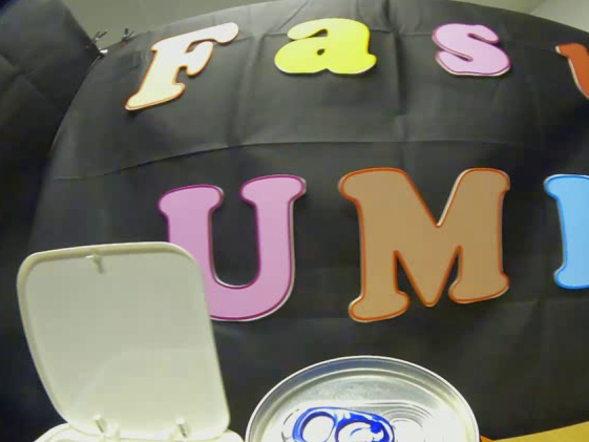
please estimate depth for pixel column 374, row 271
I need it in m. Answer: Its depth is about 0.573 m.
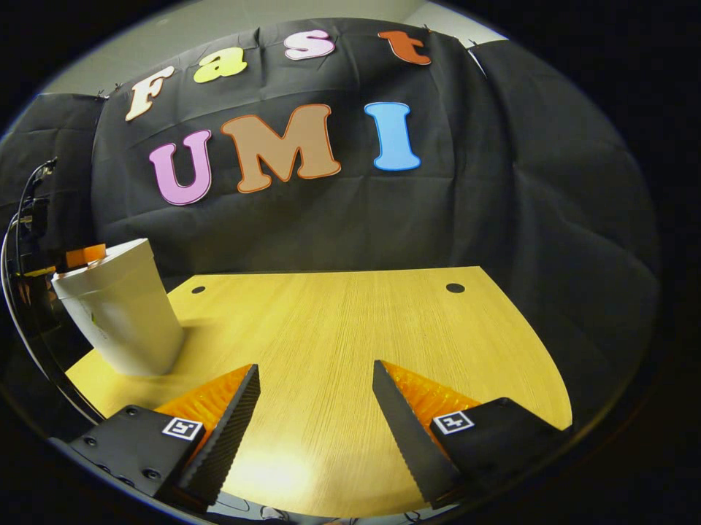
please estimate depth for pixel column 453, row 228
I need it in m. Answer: Its depth is about 0.738 m.
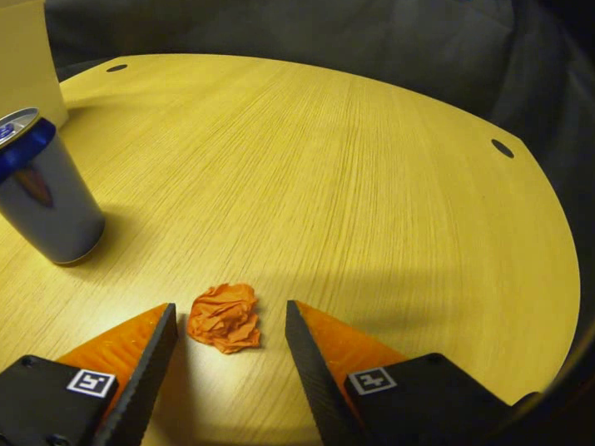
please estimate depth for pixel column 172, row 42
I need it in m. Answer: Its depth is about 0.492 m.
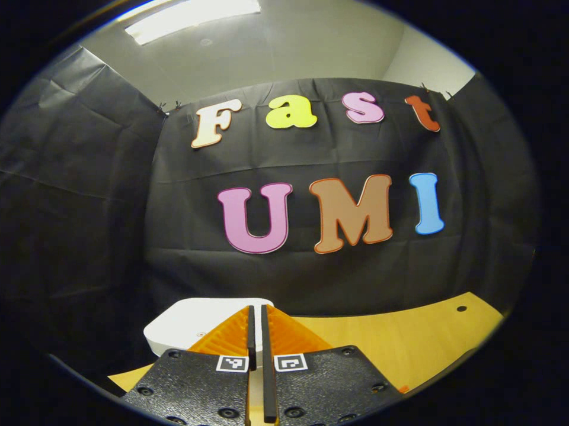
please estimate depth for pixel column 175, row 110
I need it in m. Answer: Its depth is about 0.855 m.
